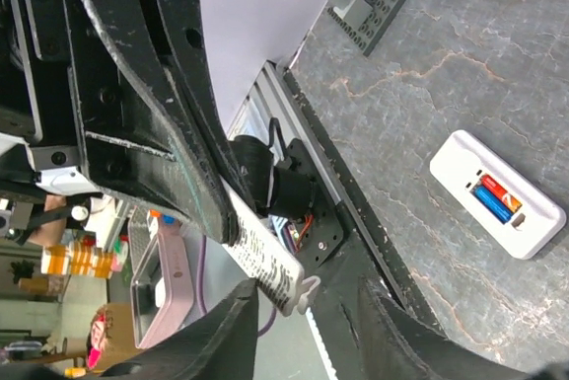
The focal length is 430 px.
Input: For a 20 mm opening, is the remote located at 536,222 narrow enough? Answer in JSON.
Output: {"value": false}
Input: Between the thin white printed battery cover located at 265,251 and the red-orange battery located at 499,193, which is further from where the shot was taken? Answer in JSON.
Output: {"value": "red-orange battery"}
Input: Looking at this photo, what's the depth of the remote located at 536,222? Answer in mm. Answer in JSON.
Output: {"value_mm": 315}
